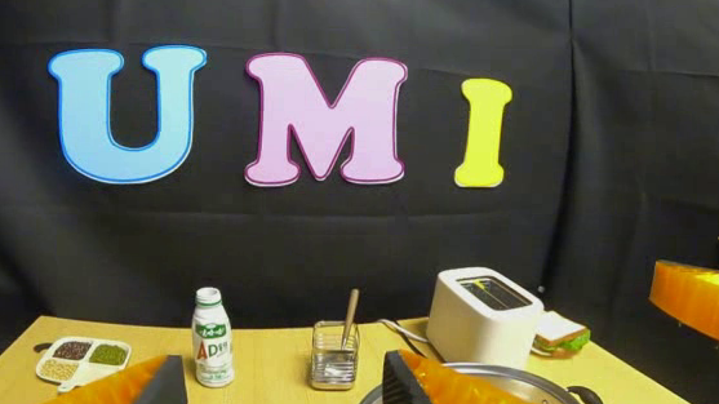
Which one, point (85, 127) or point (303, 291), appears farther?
point (303, 291)

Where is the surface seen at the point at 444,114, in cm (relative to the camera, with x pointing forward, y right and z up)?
(95.1, 20.8, 23.1)

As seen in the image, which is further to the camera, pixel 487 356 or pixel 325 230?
pixel 325 230

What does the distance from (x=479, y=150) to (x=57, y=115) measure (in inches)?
38.12

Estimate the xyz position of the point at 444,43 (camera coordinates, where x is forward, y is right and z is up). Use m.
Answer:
(0.924, 0.221, 0.427)

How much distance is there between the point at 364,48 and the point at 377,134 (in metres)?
0.223

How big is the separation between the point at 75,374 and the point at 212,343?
0.844 feet

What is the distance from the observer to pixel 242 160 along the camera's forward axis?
0.833 metres

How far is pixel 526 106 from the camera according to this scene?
1.018 meters

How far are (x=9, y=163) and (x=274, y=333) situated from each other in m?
0.700

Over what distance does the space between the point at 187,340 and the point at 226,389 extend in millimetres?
186

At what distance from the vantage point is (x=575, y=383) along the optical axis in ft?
1.862

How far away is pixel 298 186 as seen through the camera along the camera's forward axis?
2.899 ft

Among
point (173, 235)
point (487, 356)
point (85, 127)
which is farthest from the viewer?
point (173, 235)

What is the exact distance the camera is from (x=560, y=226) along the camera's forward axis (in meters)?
1.088

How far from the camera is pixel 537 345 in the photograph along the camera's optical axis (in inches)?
26.06

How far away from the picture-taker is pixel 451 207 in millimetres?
991

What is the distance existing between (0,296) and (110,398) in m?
0.947

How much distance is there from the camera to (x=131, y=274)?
2.591 feet

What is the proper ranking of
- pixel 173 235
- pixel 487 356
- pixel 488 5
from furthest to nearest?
pixel 488 5 > pixel 173 235 > pixel 487 356

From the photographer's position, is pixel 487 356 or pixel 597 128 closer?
pixel 487 356

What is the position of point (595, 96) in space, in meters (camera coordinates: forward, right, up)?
(1.015, 0.692, 0.318)

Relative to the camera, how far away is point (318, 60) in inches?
32.94
